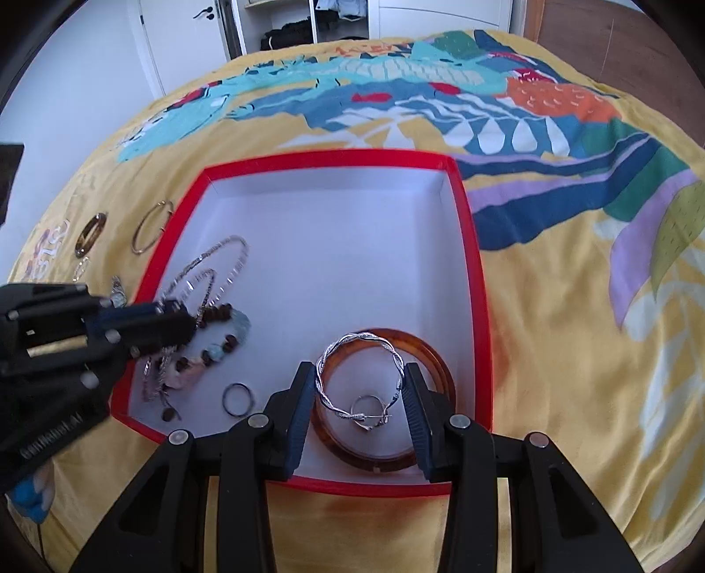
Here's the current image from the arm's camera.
Input: Distance from camera to the point at (343, 140) minus distance to the point at (408, 386): what is it in inches? Return JSON.
Output: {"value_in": 5.4}
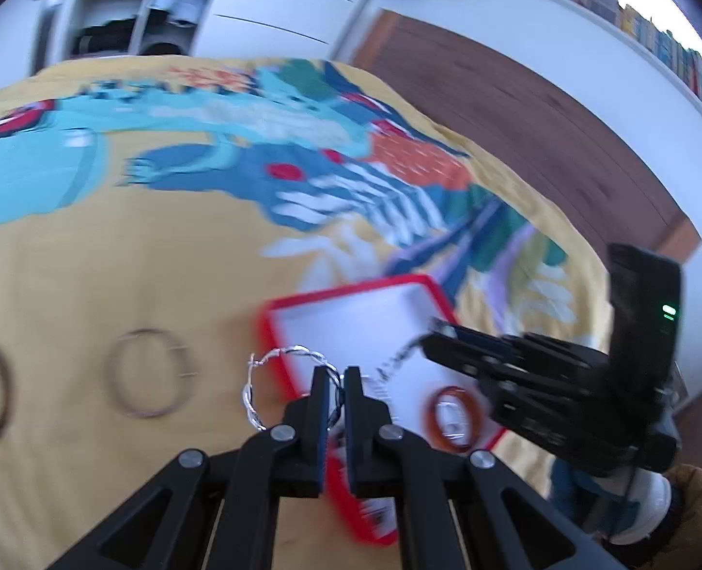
Input: Distance from camera to the point at (444, 73) minus distance to the point at (406, 223): what is it in inches? Return JSON.
Output: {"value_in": 16.4}
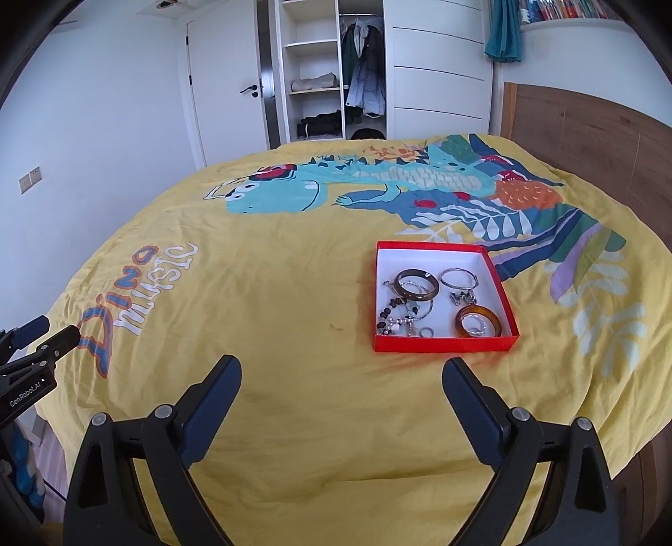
Input: Distance from camera to the point at (371, 119) minus distance to the point at (518, 355): what is it in inches? Return JSON.
Output: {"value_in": 56.2}
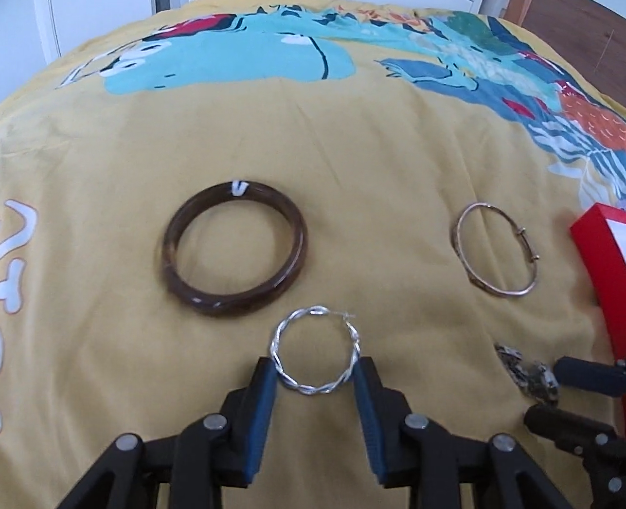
Input: Distance from camera to the point at (211, 54) minus distance to the point at (344, 415): what is it in inches? Return JSON.
Output: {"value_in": 8.0}
